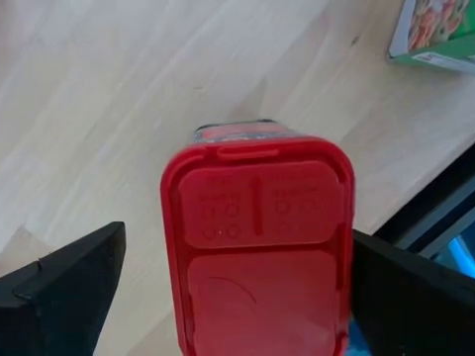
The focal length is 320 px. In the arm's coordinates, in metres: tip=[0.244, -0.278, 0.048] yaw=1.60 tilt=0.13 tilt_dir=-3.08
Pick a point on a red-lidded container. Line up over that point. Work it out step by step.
Red-lidded container: pixel (257, 251)
Where the gripper would land: (225, 236)
Error right in the image ≈ 0.006 m
Error up in the image ≈ 0.008 m, after correcting for the viewing angle (in raw pixels, the point is below the landing spot)
Image right, in the arm's axes = (cos(yaw), sin(yaw)) = (cos(1.60), sin(1.60)) = (-0.029, 1.000)
Image up, in the arm's axes = (-sin(yaw), cos(yaw)) = (-1.000, -0.029)
Move = error right * image right + error up * image up = 0.006 * (-0.029, 1.000) + 0.008 * (-1.000, -0.029) = (-0.008, 0.006) m
Goal = tip + move = (0.244, -0.278) + (-0.008, 0.006) = (0.236, -0.272) m
Length of the move = sqrt((-0.008)^2 + 0.006^2) = 0.010 m
Lined up already (within 0.02 m)? 0.010 < 0.02, so yes
